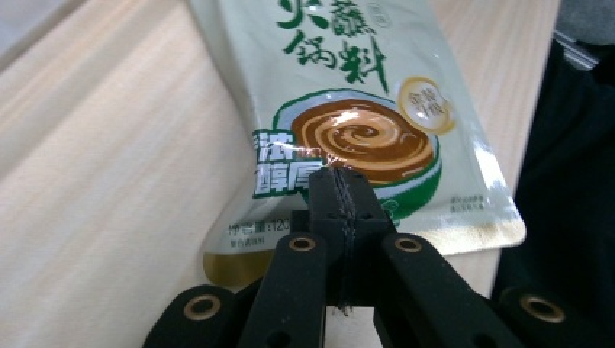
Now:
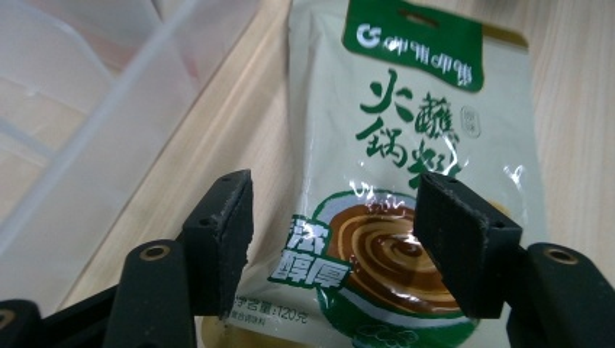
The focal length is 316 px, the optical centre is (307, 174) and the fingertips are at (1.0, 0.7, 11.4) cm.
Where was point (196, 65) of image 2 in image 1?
out of view
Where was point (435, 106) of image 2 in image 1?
[344, 8]
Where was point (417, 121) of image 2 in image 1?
[332, 25]
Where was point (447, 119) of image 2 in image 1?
[359, 17]
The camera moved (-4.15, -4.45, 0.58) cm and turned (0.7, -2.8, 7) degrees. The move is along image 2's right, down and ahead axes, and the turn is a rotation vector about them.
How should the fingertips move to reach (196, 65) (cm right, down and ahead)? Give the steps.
Same point in image 1: out of view, so can't triangulate
Estimated depth ≈ 12.0 cm
Right of the camera = (x - centre x) * depth / focal length = (196 - 307) * 12.0 / 316 = -4.2 cm
Down from the camera = (y - centre y) * depth / focal length = (65 - 174) * 12.0 / 316 = -4.1 cm
From the fingertips = (right, down, depth) - fingertips = (-4.2, -4.1, 12.0) - (1.0, 0.7, 11.4) = (-5.2, -4.8, 0.6) cm
Between the fingers? no
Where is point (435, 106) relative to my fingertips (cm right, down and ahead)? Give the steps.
Same point in image 1: (344, 8)
Lens distortion: small
With the camera's turn undone = (344, 8) rotated by (-0.7, 2.8, -7) degrees = (339, 8)
Parallax in y = 8 - 106 = -98 px
Pixels from centre = 8 - 174 = -166 px
Depth = (focal length * move down - pixels from centre * move ahead) / parallax = (316 * (-4.45) - (-166) * 0.58) / (-98) = (-1406.2 - (-96.28)) / (-98) = -1309.92 / (-98) = 13.4 cm
Right of the camera = (x - centre x) * depth / focal length = (435 - 307) * 13.4 / 316 = 5.4 cm
Down from the camera = (y - centre y) * depth / focal length = (106 - 174) * 13.4 / 316 = -2.9 cm
From the fingertips = (right, down, depth) - fingertips = (5.4, -2.9, 13.4) - (1.0, 0.7, 11.4) = (4.4, -3.6, 2.0) cm
Between the fingers? no
